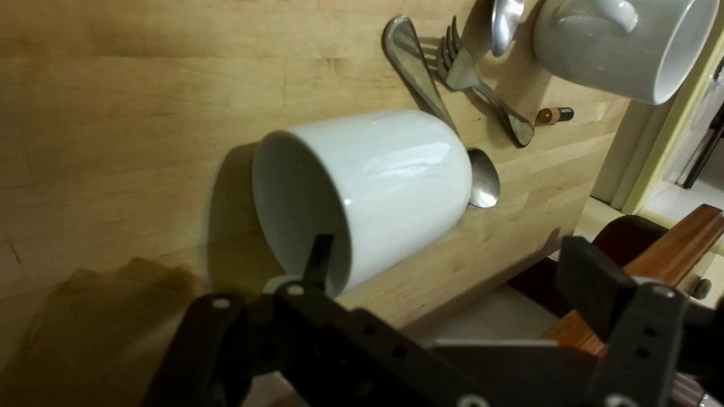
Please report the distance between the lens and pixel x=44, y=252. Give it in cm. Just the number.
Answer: 16.7
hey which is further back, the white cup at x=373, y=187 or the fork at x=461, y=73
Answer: fork
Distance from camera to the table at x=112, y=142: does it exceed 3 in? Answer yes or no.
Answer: yes
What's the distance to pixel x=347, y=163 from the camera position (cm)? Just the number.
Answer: 16.9
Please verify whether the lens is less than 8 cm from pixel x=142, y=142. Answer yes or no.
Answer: no
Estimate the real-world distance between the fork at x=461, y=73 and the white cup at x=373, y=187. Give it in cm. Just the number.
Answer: 15.0
